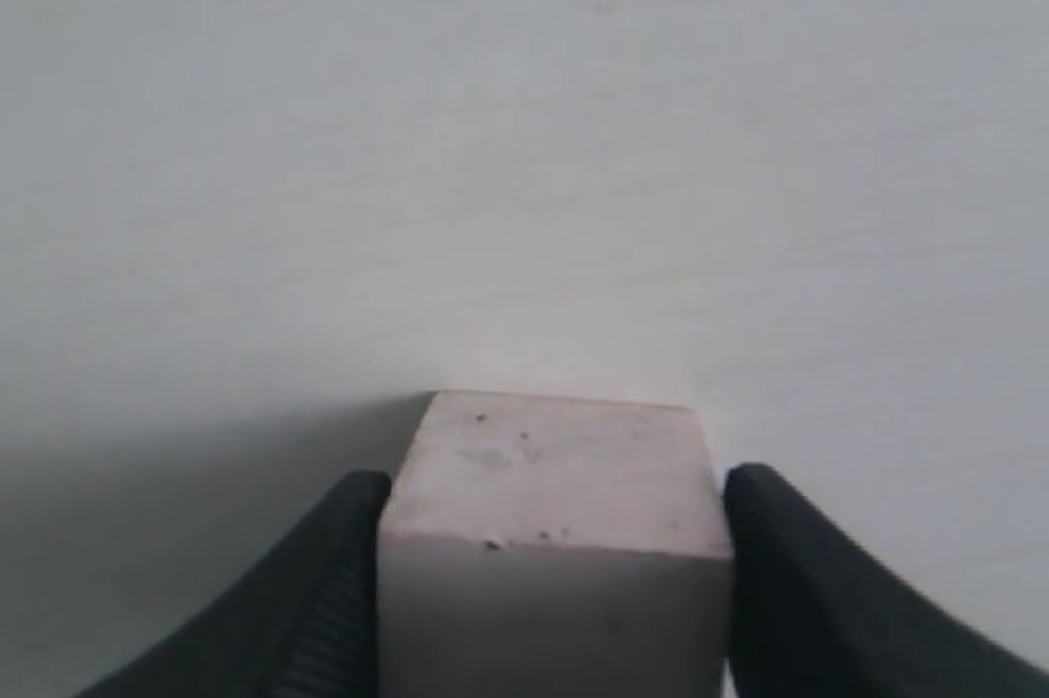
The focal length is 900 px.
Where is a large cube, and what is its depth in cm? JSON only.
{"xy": [557, 548], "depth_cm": 10.1}
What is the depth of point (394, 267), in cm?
13.5
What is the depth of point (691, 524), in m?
0.11
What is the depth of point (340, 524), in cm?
9.9
